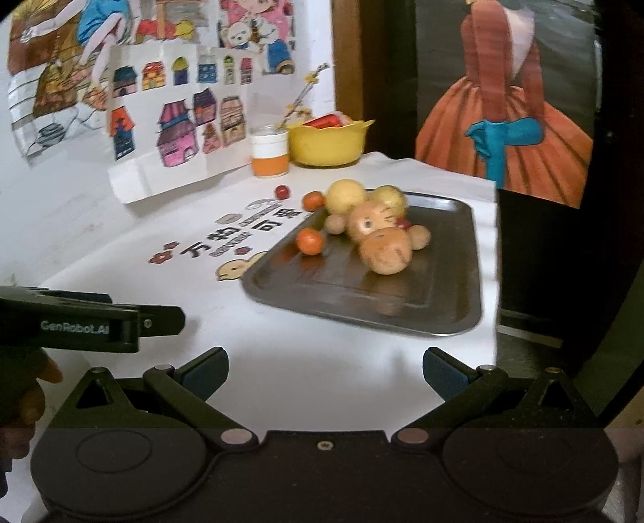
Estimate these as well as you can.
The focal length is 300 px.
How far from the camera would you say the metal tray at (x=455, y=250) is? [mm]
About 307 millimeters from the camera.
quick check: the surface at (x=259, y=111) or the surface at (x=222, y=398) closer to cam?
I'd say the surface at (x=222, y=398).
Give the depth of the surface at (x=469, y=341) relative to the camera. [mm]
Maybe 198 millimeters.
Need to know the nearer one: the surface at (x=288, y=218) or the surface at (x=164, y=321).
I'd say the surface at (x=164, y=321).
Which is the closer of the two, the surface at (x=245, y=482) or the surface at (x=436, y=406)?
Looks like the surface at (x=245, y=482).
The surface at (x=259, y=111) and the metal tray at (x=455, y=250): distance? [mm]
About 511 millimeters, straight-line.
